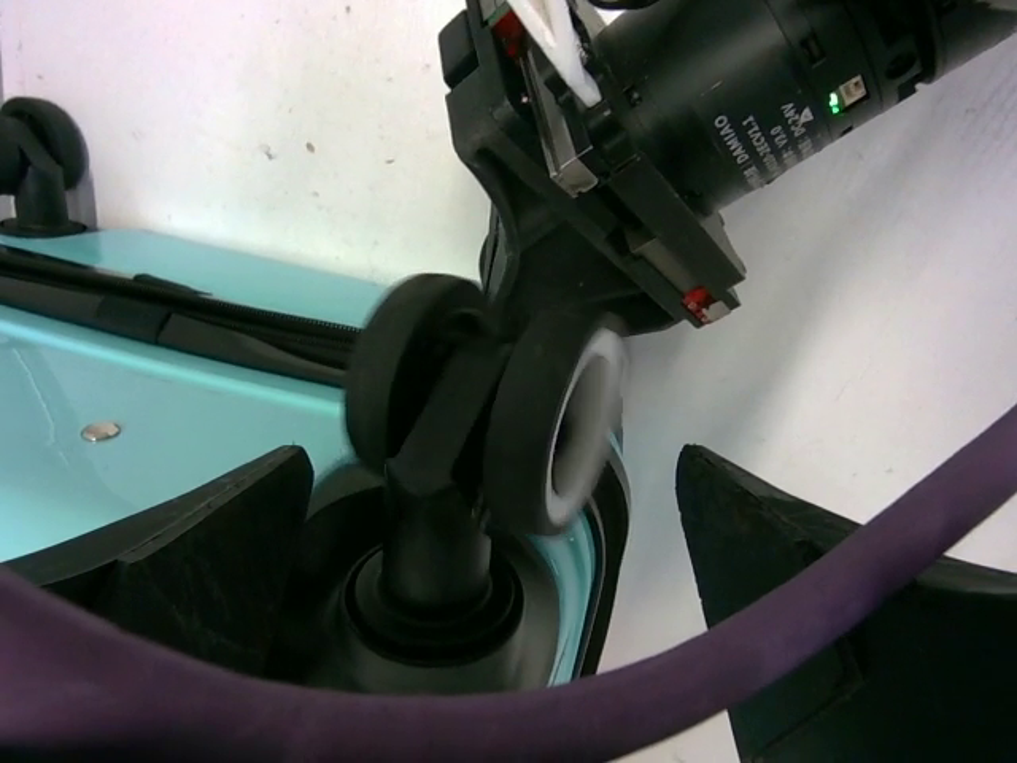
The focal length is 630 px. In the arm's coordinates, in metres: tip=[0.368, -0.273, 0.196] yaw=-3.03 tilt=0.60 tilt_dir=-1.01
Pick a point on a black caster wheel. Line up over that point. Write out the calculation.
Black caster wheel: at (533, 422)
Spot straight below the gripper: (479, 452)
Gap right in the image ≈ 0.019 m
Gap up in the image ≈ 0.020 m
Image right, in the arm's axes = (cos(yaw), sin(yaw)) = (cos(-3.03), sin(-3.03)) = (-0.994, -0.111)
Image up, in the arm's axes = (-sin(yaw), cos(yaw)) = (0.111, -0.994)
Move = gap right × image right + gap up × image up = 0.019 × (-0.994, -0.111) + 0.020 × (0.111, -0.994) = (-0.017, -0.022) m
New position = tip + move = (0.368, -0.273) + (-0.017, -0.022) = (0.351, -0.295) m
Distance to move = √((-0.017)² + (-0.022)²) = 0.028 m
Already lined up (within 0.02 m)? 0.028 ≥ 0.02, so no
